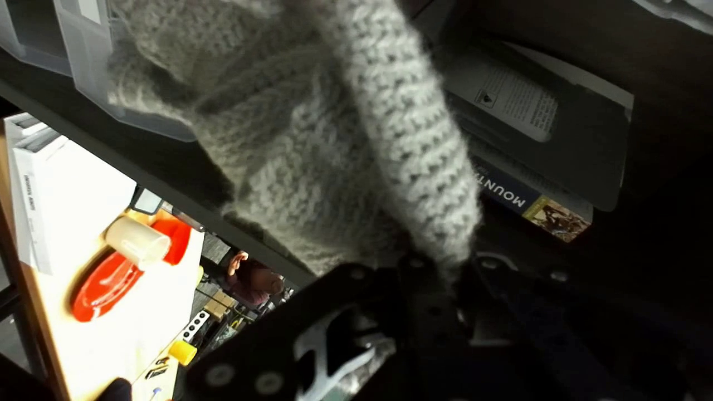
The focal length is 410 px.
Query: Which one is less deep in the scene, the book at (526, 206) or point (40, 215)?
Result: The book at (526, 206)
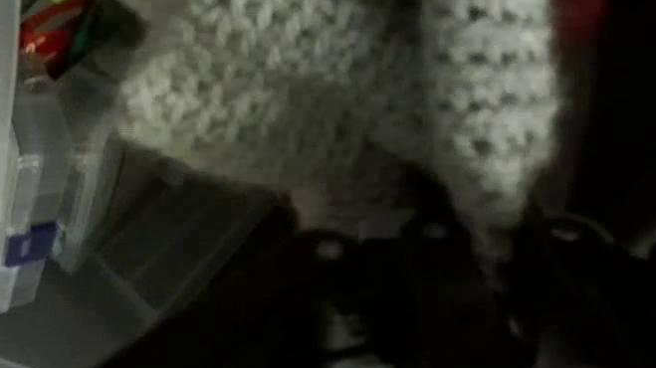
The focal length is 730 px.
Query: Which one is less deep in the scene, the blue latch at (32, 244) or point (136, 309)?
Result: The blue latch at (32, 244)
